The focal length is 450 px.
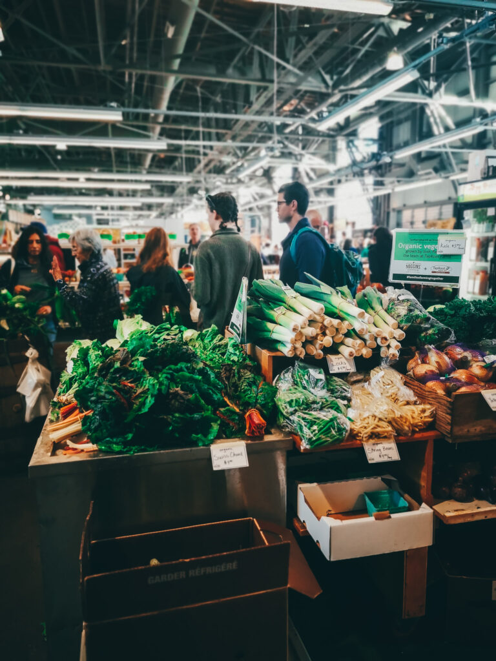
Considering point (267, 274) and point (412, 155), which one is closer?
point (267, 274)

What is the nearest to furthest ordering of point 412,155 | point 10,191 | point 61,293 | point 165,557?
1. point 165,557
2. point 61,293
3. point 412,155
4. point 10,191

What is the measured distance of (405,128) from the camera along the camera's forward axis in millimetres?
13531

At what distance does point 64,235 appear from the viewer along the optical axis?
7230 millimetres

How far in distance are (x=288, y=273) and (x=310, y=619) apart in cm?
196

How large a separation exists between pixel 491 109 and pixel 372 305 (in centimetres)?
807

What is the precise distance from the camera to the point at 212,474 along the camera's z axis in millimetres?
1786

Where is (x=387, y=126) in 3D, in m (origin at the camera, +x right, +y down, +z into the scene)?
(4.44, -6.49, 14.25)

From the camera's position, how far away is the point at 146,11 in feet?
21.6

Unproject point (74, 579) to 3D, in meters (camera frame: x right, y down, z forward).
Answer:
(-0.65, 0.93, 1.68)

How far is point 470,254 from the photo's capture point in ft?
19.3

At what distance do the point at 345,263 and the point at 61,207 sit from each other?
88.1ft

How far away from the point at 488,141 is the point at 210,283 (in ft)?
34.6

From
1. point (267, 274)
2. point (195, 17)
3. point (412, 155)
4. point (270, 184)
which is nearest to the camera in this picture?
point (195, 17)

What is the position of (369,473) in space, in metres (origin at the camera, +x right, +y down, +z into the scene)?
(0.64, 0.75, 2.36)

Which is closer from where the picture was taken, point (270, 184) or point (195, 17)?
point (195, 17)

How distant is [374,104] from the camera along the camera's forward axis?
470 inches

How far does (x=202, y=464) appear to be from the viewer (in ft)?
5.76

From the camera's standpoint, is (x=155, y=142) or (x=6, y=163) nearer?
(x=155, y=142)

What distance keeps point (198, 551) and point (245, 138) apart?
1464 cm

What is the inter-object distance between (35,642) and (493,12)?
6.72 m

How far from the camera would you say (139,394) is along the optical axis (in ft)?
5.41

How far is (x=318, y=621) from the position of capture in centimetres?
216
